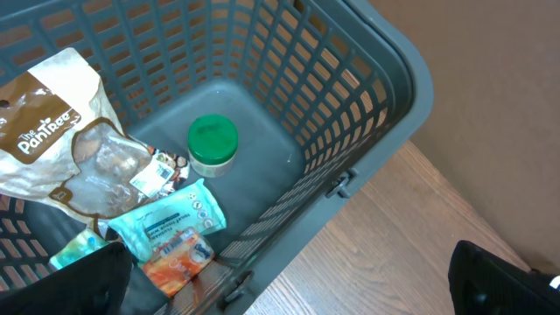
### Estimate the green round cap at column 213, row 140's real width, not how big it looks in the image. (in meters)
0.064 meters.

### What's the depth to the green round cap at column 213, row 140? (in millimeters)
376 millimeters.

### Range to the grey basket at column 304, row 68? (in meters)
0.391 meters.

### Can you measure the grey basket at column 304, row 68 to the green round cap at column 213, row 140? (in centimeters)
15.8 centimeters.

